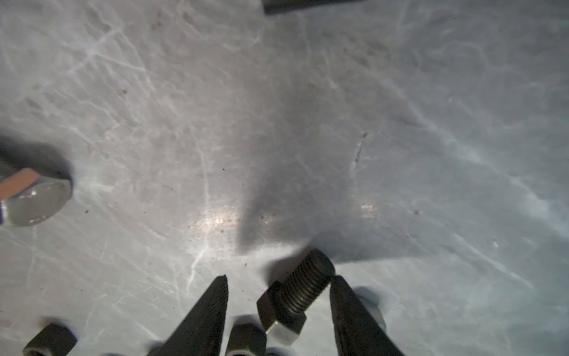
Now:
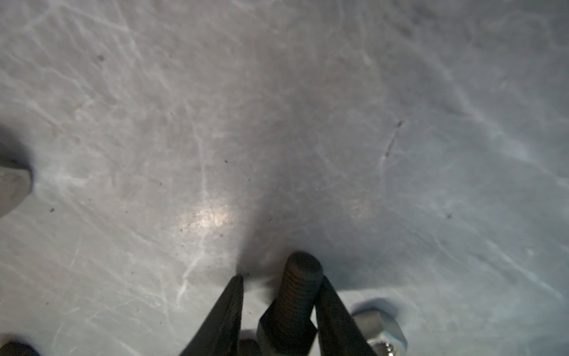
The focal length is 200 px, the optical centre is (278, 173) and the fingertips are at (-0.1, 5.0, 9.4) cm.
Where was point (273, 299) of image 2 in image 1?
[269, 286]
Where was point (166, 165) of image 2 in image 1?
[175, 173]
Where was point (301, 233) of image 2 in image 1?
[289, 229]
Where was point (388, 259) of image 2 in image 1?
[366, 251]
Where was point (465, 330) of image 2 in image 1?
[443, 317]
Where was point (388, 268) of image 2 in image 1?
[367, 259]
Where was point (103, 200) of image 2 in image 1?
[126, 203]
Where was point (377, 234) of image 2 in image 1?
[355, 229]
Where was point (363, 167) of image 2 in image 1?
[337, 171]
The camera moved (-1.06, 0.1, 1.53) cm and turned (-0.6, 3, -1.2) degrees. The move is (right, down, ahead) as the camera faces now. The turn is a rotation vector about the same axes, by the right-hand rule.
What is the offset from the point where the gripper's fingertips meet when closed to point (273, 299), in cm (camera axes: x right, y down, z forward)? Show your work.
In image 1: (269, 286)
Lens distortion: small
Without the rotation = (269, 286) rotated by (0.6, -3, 1.2) degrees = (256, 283)
Shift in x = 256 - 273 = -17 px
Pixels from centre = 256 - 278 = -22 px
Depth = (focal length · move right - pixels from centre · move ahead) / shift = (200 · (-1.06) - (-22) · 1.53) / (-17) = (-212 - (-33.66)) / (-17) = -178.34 / (-17) = 10.5 cm
Right of the camera ≈ -0.2 cm
Down from the camera ≈ 6.2 cm
Offset = (right, down, depth) - fingertips = (-0.2, 6.2, 10.5) - (-0.1, 5.0, 9.4) = (-0.1, 1.2, 1.1) cm
Is that point where the fingertips would close? maybe
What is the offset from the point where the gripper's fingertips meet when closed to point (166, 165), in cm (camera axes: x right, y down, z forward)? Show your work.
In image 1: (175, 173)
Lens distortion: small
Without the rotation = (175, 173) rotated by (0.6, -3, 1.2) degrees = (161, 169)
Shift in x = 161 - 166 = -5 px, too small to triangulate
Depth by eye ≈ 7.9 cm
Right of the camera = (x - centre x) · depth / focal length = (166 - 278) · 7.9 / 200 = -4.4 cm
Down from the camera = (y - centre y) · depth / focal length = (165 - 173) · 7.9 / 200 = -0.3 cm
Offset = (right, down, depth) - fingertips = (-4.4, -0.3, 7.9) - (-0.1, 5.0, 9.4) = (-4.3, -5.3, -1.5) cm
Is that point where the fingertips would close? no
